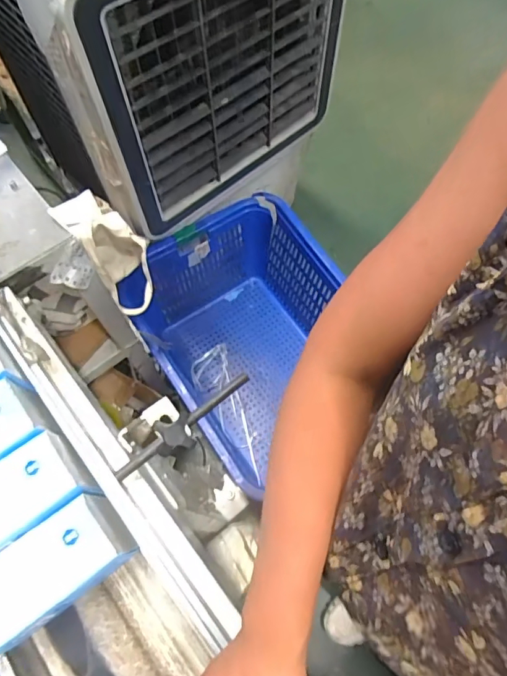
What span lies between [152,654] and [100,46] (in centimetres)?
82.2

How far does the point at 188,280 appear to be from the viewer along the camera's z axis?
141.8 centimetres

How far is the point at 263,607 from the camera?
333mm

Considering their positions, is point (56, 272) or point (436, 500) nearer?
point (436, 500)

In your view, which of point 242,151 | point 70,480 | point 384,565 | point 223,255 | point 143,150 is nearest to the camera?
point 384,565

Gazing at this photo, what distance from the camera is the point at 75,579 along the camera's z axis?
0.397 meters

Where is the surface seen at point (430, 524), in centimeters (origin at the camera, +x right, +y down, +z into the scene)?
(10.2, 10.6, 25.6)

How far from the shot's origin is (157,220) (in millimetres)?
1140

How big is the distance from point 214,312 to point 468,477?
4.510 ft

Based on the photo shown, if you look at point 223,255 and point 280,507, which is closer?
point 280,507

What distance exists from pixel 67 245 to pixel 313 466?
1.518 ft

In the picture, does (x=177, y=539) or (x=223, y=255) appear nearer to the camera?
(x=177, y=539)

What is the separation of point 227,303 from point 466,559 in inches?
54.38

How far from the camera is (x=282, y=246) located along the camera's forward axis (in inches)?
53.88

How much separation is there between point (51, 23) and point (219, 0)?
315mm

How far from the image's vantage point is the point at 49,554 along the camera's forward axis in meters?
0.409

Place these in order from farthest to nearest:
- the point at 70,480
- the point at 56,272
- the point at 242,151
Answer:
the point at 242,151
the point at 56,272
the point at 70,480

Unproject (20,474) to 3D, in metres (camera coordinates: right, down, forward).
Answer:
(-0.207, 0.124, 0.434)

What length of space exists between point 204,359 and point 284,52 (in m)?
0.884

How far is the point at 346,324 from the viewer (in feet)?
1.034

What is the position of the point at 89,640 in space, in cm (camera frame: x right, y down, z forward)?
(-15.4, 29.2, 46.1)

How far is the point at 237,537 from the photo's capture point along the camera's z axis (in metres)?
1.103

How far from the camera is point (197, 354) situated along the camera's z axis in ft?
4.931
